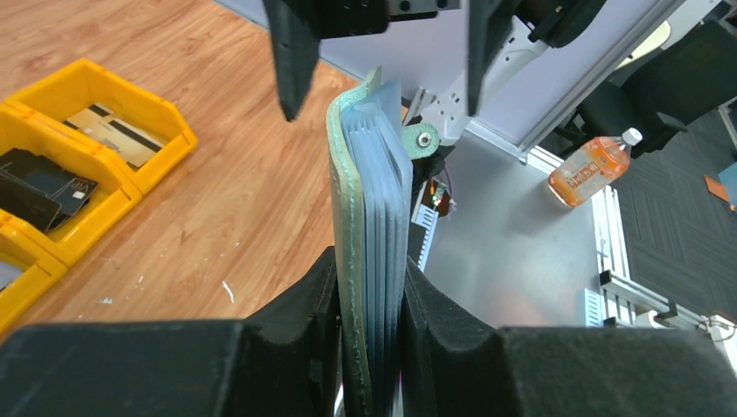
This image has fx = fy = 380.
What's the extra depth of the spot at pixel column 470, row 294 beyond the spot at pixel column 388, row 257?
1: 358 mm
2: 560 mm
3: 875 mm

2

What's the extra depth of the spot at pixel column 621, row 73 beyond the spot at pixel column 248, row 68?
1: 1672 mm
2: 2900 mm
3: 556 mm
4: 965 mm

1

What's the extra depth of the spot at pixel column 587, row 289 beyond the spot at pixel column 289, row 234?
1: 292 mm
2: 101 mm
3: 172 mm

3

depth from camera for the spot at pixel column 459, row 232
1: 151 mm
2: 327 mm
3: 710 mm

3

What's the 3D distance the spot at pixel column 459, row 232 to the spot at pixel column 621, row 73?
1: 613 mm
2: 1219 mm
3: 309 mm
4: 2423 mm

4

Please determine how far apart the spot at pixel column 289, row 234 and the spot at pixel column 248, row 68 are.
1: 377 mm
2: 616 mm

1

